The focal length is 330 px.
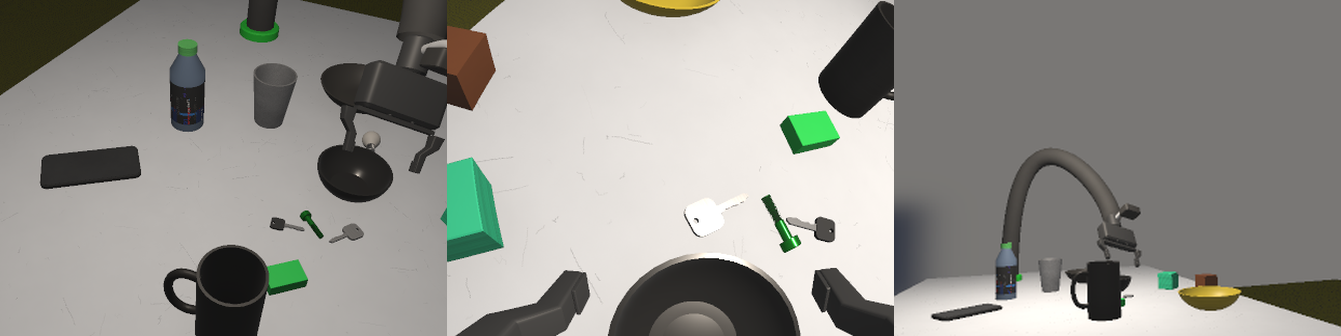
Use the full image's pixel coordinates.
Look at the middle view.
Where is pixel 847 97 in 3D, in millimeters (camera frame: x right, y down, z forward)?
(177, -70, 291)

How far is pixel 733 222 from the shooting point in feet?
0.762

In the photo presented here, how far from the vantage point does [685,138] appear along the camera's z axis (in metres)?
0.254

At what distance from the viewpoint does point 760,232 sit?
0.233 meters

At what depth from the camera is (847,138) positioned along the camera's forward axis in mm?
295

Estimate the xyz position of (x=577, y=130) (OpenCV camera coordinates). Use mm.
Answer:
(-70, -27, 237)

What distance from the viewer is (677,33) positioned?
305mm

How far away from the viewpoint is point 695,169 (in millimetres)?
244

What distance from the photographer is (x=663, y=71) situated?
27.9 cm

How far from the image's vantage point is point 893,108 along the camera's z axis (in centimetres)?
34.0

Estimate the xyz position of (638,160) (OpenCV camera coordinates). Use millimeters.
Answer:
(-23, -5, 237)

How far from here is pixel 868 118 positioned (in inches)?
12.53
